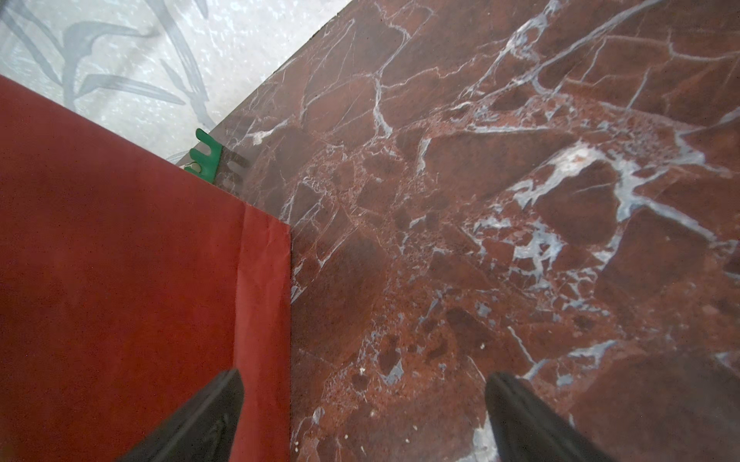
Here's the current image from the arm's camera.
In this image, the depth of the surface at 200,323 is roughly 168 millimetres.
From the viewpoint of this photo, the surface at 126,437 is 123 millimetres away.
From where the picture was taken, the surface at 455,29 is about 239 millimetres away.
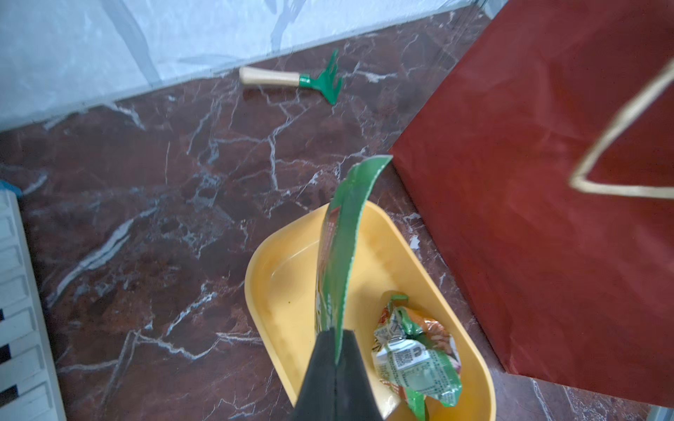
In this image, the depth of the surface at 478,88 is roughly 215 millimetres.
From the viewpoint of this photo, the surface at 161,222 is 274 millimetres away.
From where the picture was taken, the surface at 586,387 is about 214 millimetres away.
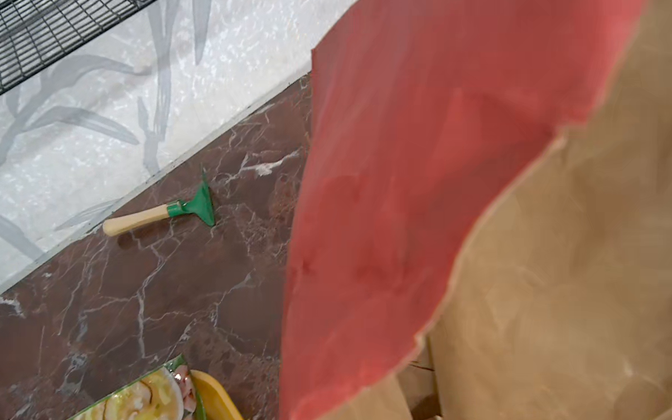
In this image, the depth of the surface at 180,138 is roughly 560 millimetres.
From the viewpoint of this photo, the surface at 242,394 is 370 millimetres away.
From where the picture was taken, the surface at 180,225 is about 485 millimetres away.
